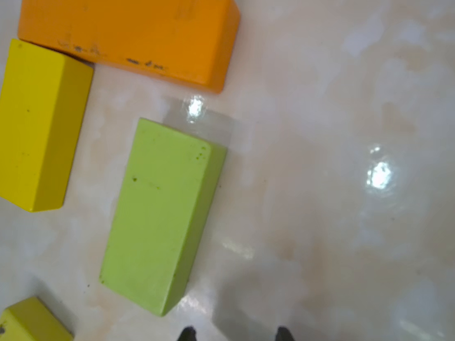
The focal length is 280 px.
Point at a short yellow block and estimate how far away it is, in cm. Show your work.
Location: (47, 80)
Opposite edges: (17, 205), (53, 51)
Span in pixels = sqrt((53 - 17)^2 + (205 - 51)^2) = 158 px
Actual span: about 5.9 cm
Depth = focal length * actual span / span in pixels = 280 * 5.9 / 158 = 10.5 cm
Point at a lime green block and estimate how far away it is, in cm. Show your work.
Location: (173, 170)
Opposite edges: (133, 300), (183, 133)
Span in pixels = sqrt((183 - 133)^2 + (300 - 133)^2) = 174 px
Actual span: about 5.9 cm
Depth = focal length * actual span / span in pixels = 280 * 5.9 / 174 = 9.5 cm
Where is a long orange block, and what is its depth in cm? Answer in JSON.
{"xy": [159, 29], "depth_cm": 9.3}
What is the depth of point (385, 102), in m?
0.089
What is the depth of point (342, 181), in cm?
9.3
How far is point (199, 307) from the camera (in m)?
0.109
